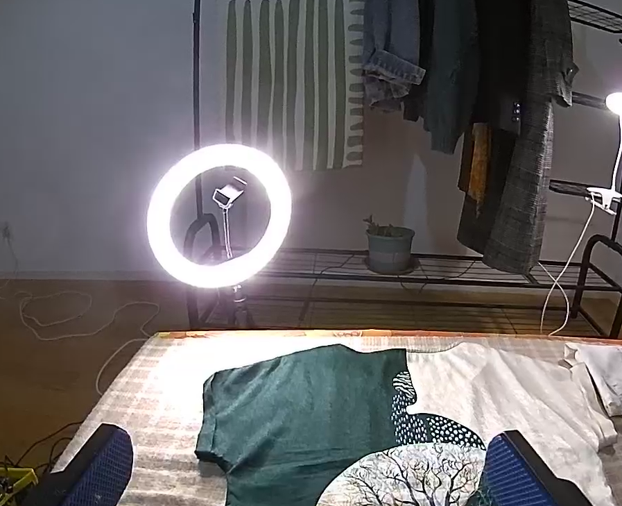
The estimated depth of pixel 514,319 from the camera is 4.9 ft.
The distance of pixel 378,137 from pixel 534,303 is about 3.0 ft.
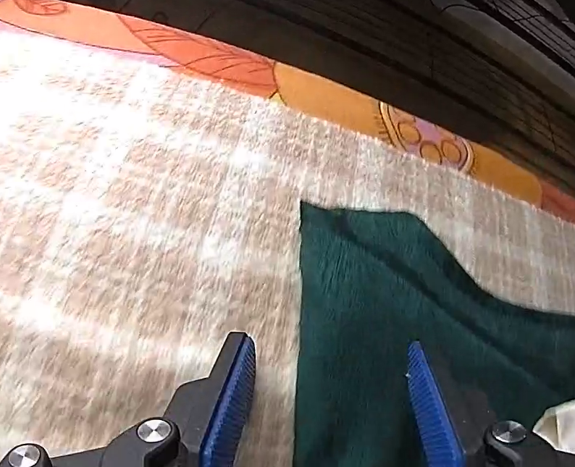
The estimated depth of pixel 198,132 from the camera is 0.5 ft.
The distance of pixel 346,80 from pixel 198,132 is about 2.0 ft.
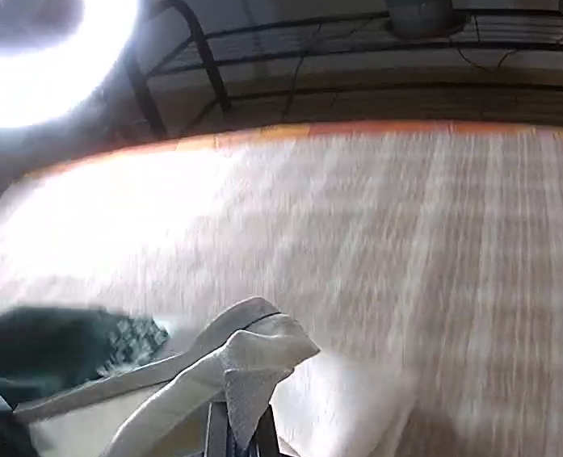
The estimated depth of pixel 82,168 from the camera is 1.9 ft.
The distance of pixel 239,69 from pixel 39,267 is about 3.7 ft.
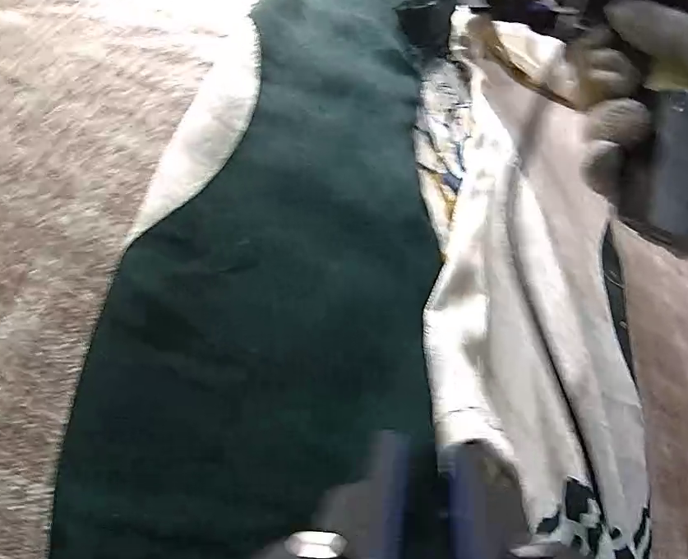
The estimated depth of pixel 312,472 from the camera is 0.4 ft.
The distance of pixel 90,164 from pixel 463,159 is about 0.6 ft.
